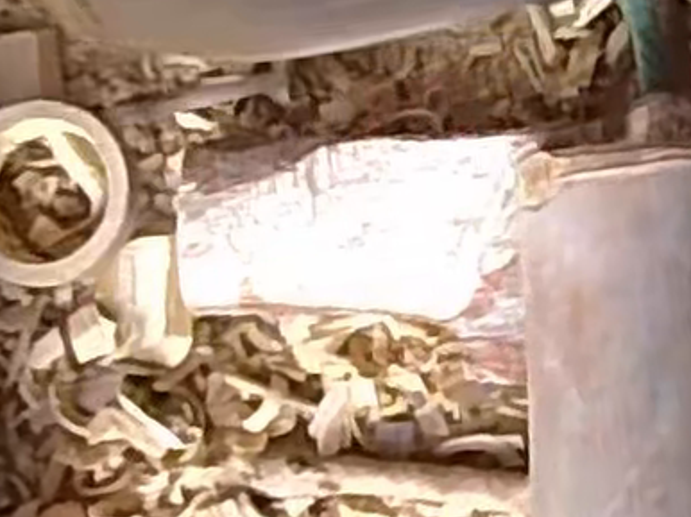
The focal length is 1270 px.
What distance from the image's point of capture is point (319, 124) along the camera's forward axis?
0.55m

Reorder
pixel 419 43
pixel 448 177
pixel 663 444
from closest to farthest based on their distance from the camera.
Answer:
pixel 663 444 < pixel 448 177 < pixel 419 43

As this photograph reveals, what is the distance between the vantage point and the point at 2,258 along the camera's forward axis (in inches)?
20.95

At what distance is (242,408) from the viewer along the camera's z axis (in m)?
0.53

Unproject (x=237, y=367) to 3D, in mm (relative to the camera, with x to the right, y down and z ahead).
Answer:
(-44, 45, 531)

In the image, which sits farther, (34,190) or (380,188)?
(34,190)

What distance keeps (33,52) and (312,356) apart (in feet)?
0.59

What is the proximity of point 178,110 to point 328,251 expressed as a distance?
10.6 centimetres

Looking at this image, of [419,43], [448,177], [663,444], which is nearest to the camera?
[663,444]

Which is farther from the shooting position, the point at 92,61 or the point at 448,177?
the point at 92,61

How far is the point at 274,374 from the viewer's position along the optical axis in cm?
53.1

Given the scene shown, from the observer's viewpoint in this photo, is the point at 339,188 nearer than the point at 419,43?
Yes

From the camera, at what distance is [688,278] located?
0.41m

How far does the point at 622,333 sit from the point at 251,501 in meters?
0.18

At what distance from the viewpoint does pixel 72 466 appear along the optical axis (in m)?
0.52

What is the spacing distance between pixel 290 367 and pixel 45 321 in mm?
102

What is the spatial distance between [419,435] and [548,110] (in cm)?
14.8

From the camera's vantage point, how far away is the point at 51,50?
56.3cm

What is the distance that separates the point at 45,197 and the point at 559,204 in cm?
23.5

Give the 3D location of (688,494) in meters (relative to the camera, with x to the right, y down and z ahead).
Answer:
(0.110, 0.076, 0.400)

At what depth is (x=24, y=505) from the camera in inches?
20.54

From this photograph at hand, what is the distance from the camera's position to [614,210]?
0.41 metres

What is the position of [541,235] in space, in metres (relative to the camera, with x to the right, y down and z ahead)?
(0.067, -0.008, 0.429)
